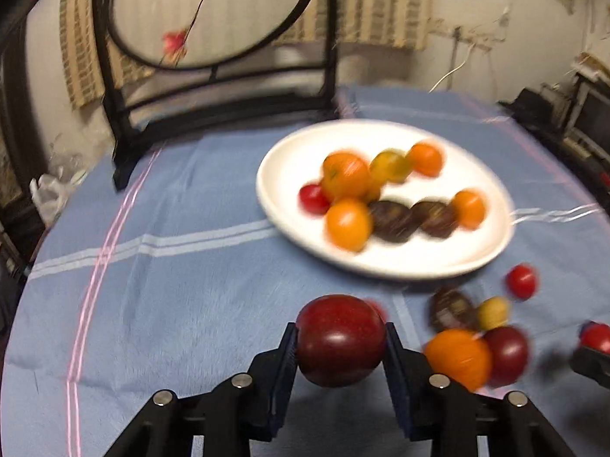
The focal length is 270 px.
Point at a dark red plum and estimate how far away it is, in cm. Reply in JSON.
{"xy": [341, 339], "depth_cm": 9.2}
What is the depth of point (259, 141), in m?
0.35
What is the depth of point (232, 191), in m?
0.27
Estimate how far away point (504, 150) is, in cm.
38.5
